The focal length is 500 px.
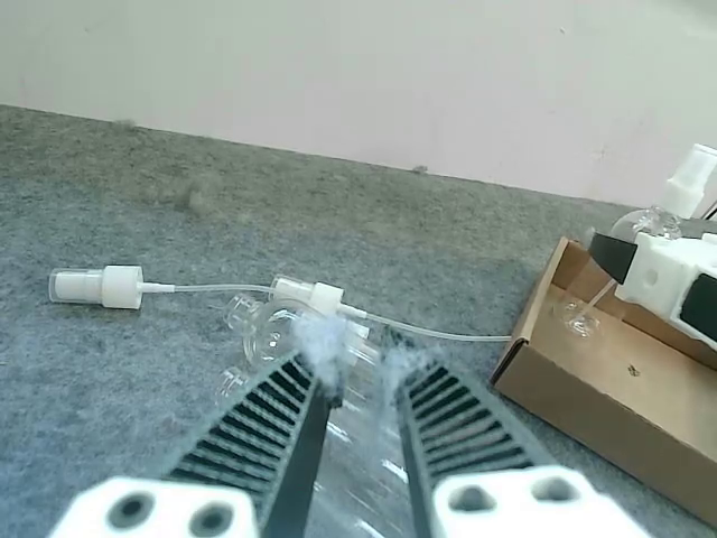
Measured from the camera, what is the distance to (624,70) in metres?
0.480

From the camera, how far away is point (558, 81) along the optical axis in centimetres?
47.5

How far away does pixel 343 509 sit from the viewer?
0.215 metres

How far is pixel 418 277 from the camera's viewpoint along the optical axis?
367 mm

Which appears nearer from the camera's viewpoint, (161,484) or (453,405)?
(161,484)

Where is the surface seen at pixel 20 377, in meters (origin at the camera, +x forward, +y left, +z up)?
(0.225, 0.150, -0.048)

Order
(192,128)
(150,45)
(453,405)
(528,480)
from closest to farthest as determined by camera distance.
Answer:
(528,480)
(453,405)
(150,45)
(192,128)

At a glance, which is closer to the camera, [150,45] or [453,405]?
[453,405]

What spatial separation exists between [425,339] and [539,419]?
0.261 ft

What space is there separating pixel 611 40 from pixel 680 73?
3.70 inches

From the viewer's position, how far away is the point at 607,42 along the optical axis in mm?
459

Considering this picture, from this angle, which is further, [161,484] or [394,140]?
[394,140]

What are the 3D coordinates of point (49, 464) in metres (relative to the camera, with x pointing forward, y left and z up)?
(0.200, 0.122, -0.078)

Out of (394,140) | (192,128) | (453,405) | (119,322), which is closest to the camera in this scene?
(453,405)

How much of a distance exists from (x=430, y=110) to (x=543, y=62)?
10.9 centimetres

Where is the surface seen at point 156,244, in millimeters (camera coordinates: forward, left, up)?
(316, 126, 15)

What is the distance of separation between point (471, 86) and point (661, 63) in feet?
0.625

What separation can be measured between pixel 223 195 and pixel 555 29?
0.319m

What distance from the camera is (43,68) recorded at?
1.257ft

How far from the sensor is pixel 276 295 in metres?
0.298

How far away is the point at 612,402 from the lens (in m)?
0.260

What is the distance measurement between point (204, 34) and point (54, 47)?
11.0 cm

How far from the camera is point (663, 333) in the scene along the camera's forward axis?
1.255ft
